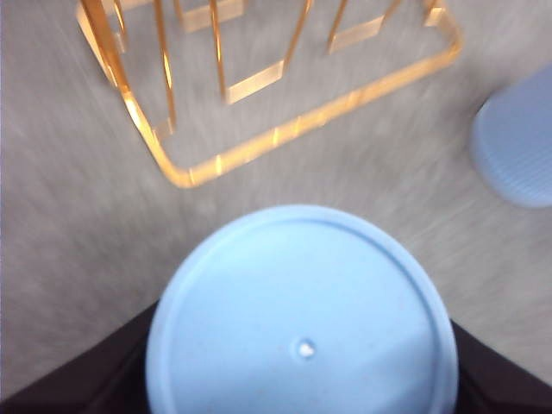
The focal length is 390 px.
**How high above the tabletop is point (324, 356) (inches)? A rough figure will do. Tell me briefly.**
Measured up from the tabletop, point (324, 356) is at 5 in.

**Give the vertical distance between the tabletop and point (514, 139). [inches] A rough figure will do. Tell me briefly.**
Point (514, 139) is 1 in above the tabletop.

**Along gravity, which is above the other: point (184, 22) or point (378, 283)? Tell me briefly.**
The one that's higher is point (378, 283).

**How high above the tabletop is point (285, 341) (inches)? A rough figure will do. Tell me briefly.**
Measured up from the tabletop, point (285, 341) is at 5 in.

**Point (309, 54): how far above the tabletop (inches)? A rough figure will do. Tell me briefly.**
Point (309, 54) is 0 in above the tabletop.

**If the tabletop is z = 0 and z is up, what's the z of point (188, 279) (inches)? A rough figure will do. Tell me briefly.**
Relative to the tabletop, the height of point (188, 279) is 5 in.

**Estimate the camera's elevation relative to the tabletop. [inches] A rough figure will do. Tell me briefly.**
The camera is 9 in above the tabletop.

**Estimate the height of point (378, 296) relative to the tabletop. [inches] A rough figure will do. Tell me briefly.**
Relative to the tabletop, the height of point (378, 296) is 5 in.

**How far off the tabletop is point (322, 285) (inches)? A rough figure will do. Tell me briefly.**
Relative to the tabletop, the height of point (322, 285) is 5 in.

